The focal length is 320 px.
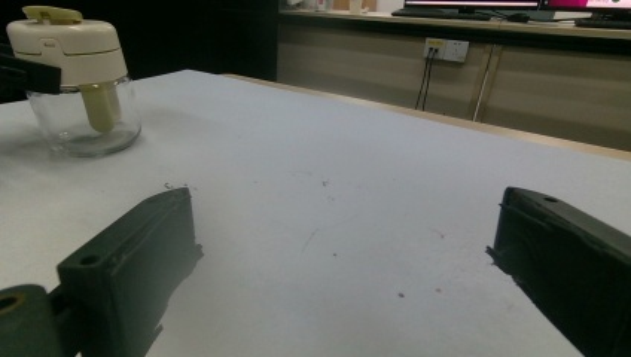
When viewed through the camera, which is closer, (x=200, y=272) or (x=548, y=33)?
(x=200, y=272)

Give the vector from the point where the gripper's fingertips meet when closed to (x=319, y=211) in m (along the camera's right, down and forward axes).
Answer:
(-0.006, 0.019, 0.132)

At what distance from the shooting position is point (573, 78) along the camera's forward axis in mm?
1186

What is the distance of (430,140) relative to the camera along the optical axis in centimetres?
37.0

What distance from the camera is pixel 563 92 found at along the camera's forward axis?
122.2 centimetres

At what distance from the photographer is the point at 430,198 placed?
0.262 metres

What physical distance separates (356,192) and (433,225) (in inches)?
2.62

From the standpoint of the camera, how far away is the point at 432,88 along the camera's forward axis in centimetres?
145.8

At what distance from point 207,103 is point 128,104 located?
0.156 m

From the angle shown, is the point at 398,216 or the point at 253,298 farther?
the point at 398,216

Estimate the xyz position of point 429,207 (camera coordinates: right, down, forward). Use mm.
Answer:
(89, 23, 251)

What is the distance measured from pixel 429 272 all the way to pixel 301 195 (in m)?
0.114

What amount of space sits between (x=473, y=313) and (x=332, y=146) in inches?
8.52

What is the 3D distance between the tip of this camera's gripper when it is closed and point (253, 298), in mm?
95

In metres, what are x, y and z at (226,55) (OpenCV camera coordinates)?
(-0.312, -0.434, 1.143)

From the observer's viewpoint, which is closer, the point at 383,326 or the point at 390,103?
the point at 383,326

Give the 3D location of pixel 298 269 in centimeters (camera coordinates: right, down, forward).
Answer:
(-1.0, 5.5, 19.2)

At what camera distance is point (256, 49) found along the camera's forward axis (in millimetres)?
1260

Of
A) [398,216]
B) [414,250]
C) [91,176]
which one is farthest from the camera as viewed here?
[91,176]

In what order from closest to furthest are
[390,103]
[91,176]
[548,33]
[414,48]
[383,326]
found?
1. [383,326]
2. [91,176]
3. [548,33]
4. [414,48]
5. [390,103]

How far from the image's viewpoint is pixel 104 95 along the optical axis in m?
0.295

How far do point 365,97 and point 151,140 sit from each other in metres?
1.383

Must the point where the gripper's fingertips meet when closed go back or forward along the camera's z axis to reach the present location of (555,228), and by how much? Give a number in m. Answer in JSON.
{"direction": "back", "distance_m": 0.045}

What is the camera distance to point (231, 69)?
1180mm

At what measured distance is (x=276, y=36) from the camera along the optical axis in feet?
4.406

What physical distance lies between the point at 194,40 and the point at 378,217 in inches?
39.68

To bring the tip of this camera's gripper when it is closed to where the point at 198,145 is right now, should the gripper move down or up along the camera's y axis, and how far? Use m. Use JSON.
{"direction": "up", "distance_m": 0.042}
